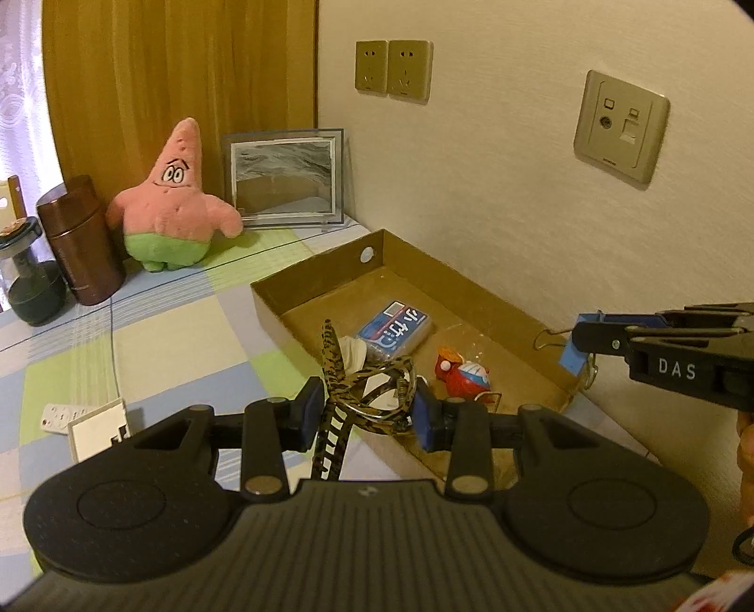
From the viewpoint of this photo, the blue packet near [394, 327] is 38.9 cm away.
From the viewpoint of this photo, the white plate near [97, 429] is 27.6 cm away.
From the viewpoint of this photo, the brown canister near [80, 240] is 39.8 cm away.
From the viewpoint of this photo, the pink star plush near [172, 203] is 45.5 cm away.
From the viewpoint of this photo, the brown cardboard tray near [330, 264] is 46.2 cm away.
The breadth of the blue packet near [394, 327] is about 5.7 cm.
